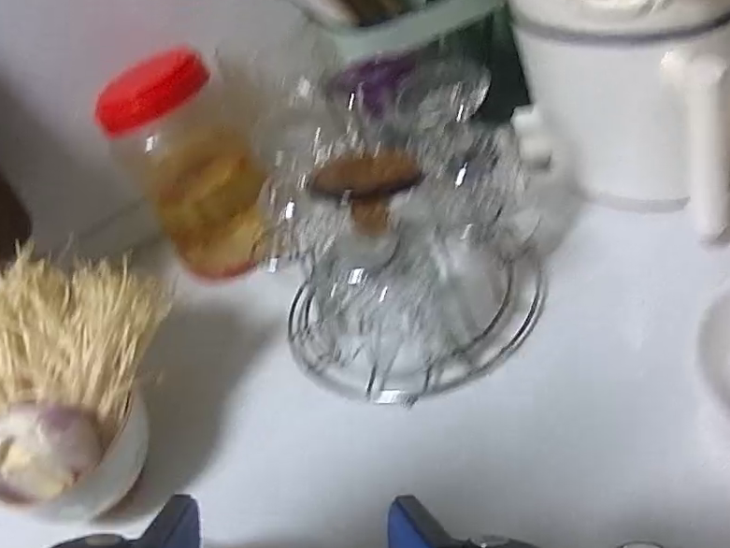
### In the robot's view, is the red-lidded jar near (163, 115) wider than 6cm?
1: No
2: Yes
2: Yes

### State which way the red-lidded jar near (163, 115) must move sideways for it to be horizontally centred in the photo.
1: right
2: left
1: right

